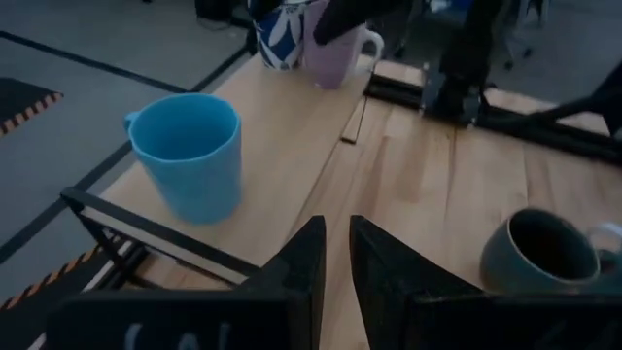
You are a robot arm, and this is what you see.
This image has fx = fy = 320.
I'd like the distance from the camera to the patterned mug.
45.2cm
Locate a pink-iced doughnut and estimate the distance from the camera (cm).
I can't tell, because I don't see any pink-iced doughnut.
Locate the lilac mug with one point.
column 334, row 53
